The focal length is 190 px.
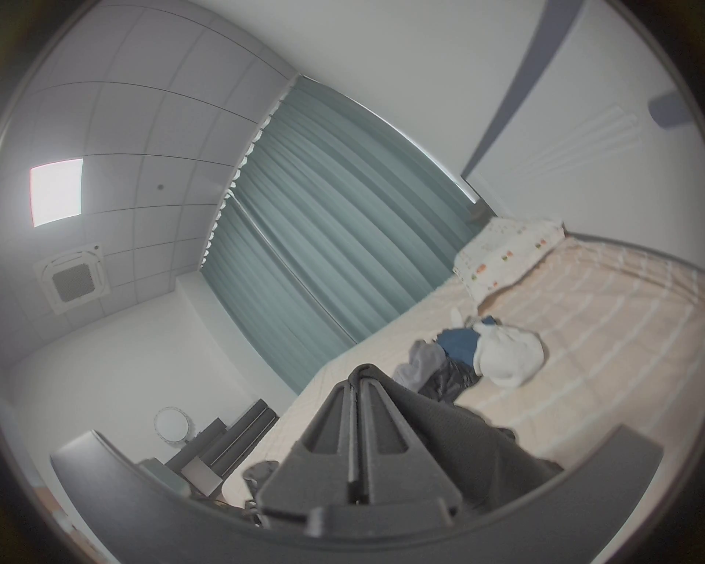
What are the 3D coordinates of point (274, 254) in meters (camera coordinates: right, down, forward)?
(-0.895, -0.331, 2.104)

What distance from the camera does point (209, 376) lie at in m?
2.25

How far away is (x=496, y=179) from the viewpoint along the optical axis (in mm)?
629

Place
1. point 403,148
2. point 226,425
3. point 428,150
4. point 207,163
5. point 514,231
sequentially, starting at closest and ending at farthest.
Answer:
1. point 514,231
2. point 428,150
3. point 403,148
4. point 207,163
5. point 226,425

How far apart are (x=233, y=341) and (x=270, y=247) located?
166.7cm

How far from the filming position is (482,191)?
34.68 inches

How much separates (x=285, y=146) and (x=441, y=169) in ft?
5.16

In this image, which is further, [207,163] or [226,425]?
[226,425]

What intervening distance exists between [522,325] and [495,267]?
0.28 m

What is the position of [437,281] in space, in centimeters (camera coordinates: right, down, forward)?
(73.8, -0.9, 155.4)

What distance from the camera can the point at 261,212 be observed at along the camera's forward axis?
2022 mm

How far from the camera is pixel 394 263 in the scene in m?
1.65

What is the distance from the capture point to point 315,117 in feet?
4.93

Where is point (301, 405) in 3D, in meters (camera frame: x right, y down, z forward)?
(-0.370, 0.902, 1.226)

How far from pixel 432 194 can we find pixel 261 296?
227.0cm

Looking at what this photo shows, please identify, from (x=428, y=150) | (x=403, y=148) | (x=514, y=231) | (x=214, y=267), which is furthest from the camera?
(x=214, y=267)

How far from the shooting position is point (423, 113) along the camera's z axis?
2.284 feet

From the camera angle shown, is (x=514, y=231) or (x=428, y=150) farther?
(x=428, y=150)

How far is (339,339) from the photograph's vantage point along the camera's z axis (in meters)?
2.10

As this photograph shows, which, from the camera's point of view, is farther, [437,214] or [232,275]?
[232,275]

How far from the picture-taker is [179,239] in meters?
2.04

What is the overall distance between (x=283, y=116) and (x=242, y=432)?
3.84 m

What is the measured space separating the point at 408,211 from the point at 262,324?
2349 millimetres
